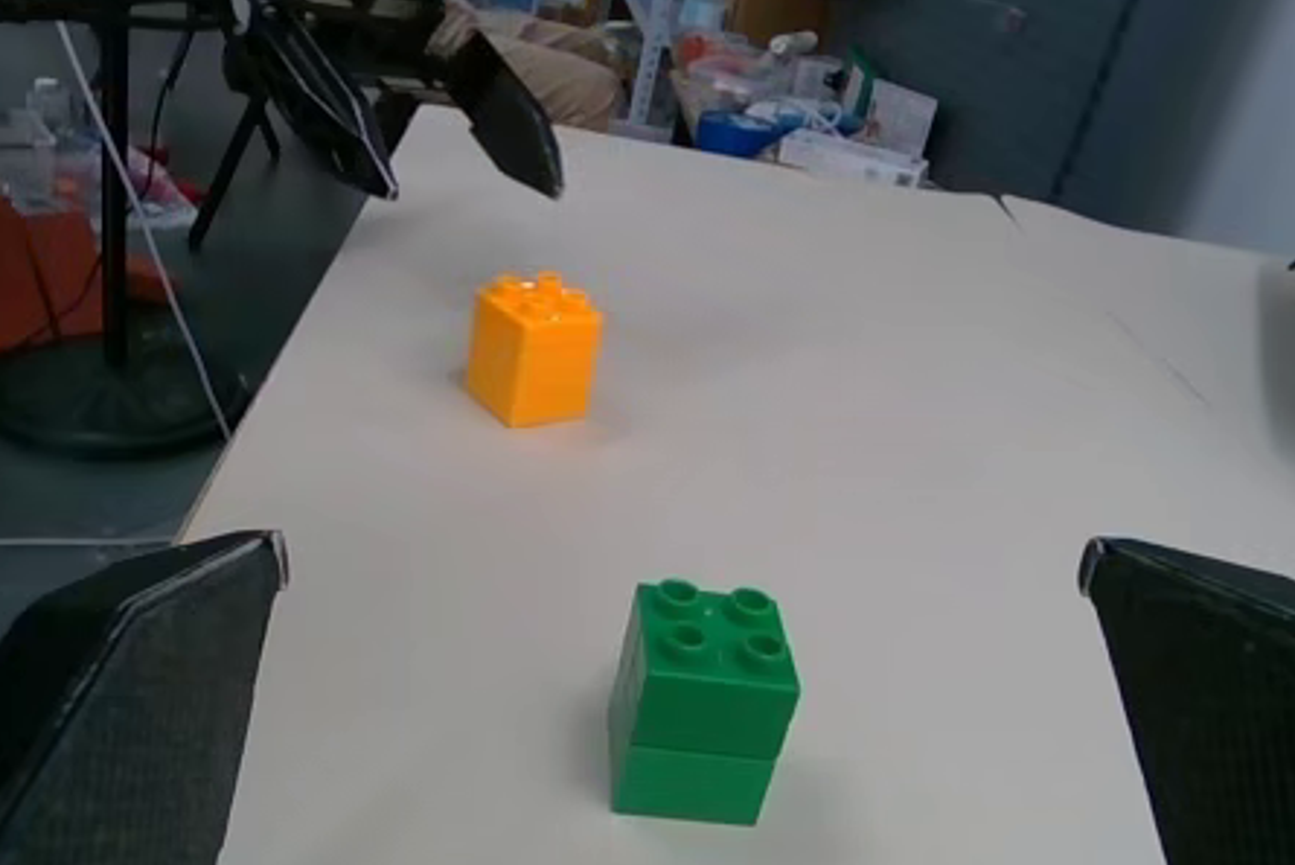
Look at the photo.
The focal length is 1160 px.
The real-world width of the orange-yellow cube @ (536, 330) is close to 4.0 cm.
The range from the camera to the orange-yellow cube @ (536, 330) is 36.0 cm.
